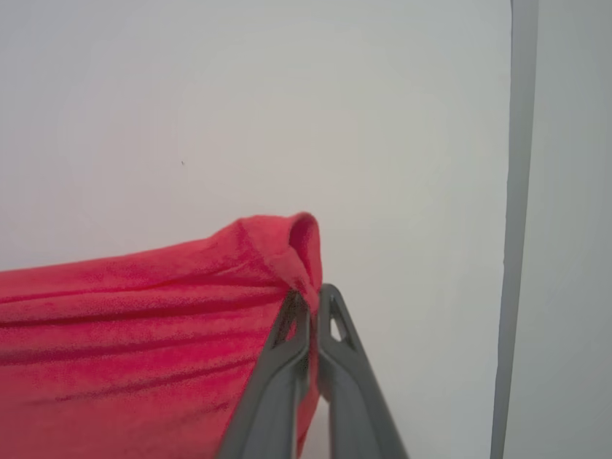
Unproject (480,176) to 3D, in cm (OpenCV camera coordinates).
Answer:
(19.7, -5.9, 40.3)

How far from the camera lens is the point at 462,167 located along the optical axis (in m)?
0.40

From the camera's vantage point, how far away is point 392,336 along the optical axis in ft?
1.42

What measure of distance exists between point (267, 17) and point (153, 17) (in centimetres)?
11.1

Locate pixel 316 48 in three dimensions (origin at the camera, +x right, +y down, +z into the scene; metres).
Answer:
(0.010, -0.178, 0.354)

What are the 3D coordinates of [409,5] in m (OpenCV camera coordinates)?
(0.100, -0.219, 0.347)

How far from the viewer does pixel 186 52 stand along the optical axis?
1.163 ft

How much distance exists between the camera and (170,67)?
0.36 metres

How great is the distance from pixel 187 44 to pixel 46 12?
140mm

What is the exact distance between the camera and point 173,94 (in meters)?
0.37

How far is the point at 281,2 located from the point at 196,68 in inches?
4.12

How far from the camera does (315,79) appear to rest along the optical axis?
36.2cm

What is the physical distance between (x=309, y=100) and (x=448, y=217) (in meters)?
0.20

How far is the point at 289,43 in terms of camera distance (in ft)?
1.16

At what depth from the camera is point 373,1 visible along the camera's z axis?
34.4cm

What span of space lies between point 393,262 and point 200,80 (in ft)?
0.95

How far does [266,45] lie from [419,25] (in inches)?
6.00

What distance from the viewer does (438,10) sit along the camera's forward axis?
1.145 ft
